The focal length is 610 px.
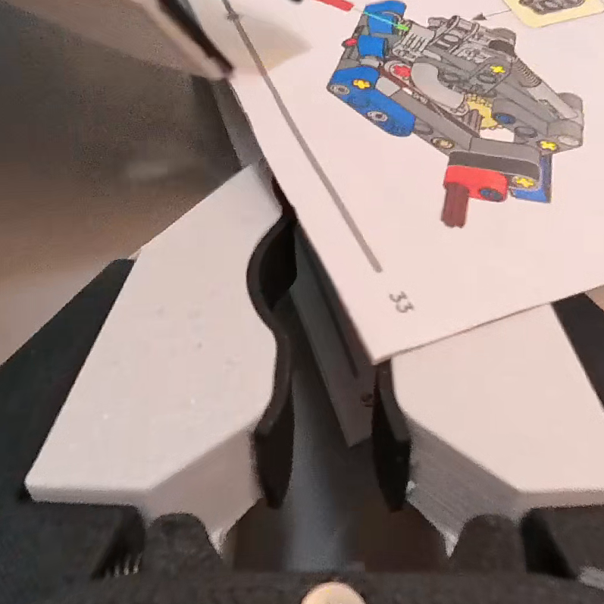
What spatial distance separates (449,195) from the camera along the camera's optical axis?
10.3 centimetres

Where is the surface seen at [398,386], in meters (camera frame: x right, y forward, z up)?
(0.012, 0.078, -0.010)

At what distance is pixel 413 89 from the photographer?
0.116m

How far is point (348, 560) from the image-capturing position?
14.4 cm

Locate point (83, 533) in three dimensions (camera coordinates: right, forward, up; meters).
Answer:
(-0.021, 0.065, -0.021)

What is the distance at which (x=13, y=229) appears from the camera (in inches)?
5.62

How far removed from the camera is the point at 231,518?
8.1 cm

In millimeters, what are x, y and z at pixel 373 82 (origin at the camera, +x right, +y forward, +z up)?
(15, 117, 45)

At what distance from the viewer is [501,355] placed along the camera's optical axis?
8.0 centimetres

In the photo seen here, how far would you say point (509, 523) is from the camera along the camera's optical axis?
0.064 metres

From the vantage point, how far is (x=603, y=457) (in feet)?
0.226

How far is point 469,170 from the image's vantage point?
0.346ft
